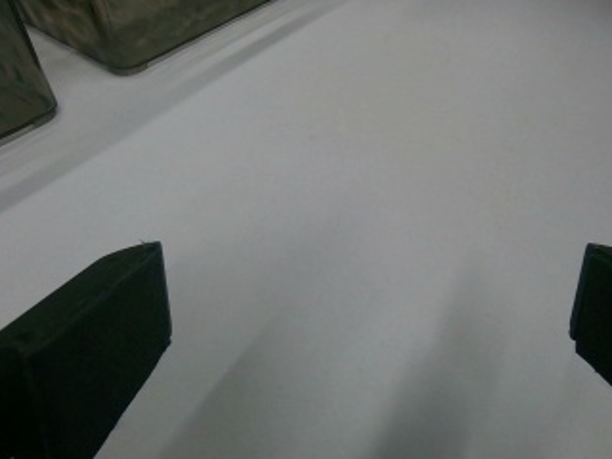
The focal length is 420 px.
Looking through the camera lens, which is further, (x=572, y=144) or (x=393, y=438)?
(x=572, y=144)

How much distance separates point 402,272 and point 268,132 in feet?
0.28

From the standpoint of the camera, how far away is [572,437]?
0.375ft

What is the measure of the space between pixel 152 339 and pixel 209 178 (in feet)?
0.31

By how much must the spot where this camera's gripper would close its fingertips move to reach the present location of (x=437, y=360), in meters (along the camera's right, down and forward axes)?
(0.024, 0.033, 0.014)

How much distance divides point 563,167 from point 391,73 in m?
0.10

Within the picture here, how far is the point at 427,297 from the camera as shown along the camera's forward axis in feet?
0.46

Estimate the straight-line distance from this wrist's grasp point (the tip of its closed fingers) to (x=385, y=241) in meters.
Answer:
0.04

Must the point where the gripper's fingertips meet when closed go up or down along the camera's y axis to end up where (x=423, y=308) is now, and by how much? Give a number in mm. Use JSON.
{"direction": "down", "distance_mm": 19}

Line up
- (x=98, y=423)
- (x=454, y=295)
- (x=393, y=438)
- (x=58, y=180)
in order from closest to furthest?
(x=98, y=423)
(x=393, y=438)
(x=454, y=295)
(x=58, y=180)

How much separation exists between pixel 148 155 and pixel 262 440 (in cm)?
11.8

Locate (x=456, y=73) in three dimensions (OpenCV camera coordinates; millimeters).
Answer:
(84, -88, 227)

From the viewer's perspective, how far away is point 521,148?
192mm

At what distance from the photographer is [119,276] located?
0.07m

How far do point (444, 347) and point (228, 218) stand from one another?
8.7 cm

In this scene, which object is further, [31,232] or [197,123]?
[197,123]

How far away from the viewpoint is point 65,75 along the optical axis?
0.655 ft

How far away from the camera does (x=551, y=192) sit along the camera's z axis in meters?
0.17

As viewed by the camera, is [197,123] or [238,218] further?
[197,123]

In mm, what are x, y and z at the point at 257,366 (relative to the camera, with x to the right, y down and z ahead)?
(-14, 40, 122)

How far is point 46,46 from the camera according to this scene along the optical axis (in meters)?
0.21

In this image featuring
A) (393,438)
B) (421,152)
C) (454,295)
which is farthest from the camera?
(421,152)

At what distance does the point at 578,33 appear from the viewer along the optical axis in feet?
0.89

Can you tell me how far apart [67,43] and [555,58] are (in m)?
0.27

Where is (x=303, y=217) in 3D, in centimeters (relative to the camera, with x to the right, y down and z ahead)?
(-0.1, -0.5, 15.7)

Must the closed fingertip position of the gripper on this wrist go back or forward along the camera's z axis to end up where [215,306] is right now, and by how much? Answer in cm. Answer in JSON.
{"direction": "forward", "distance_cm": 2.0}

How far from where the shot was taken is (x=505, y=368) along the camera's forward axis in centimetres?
12.6
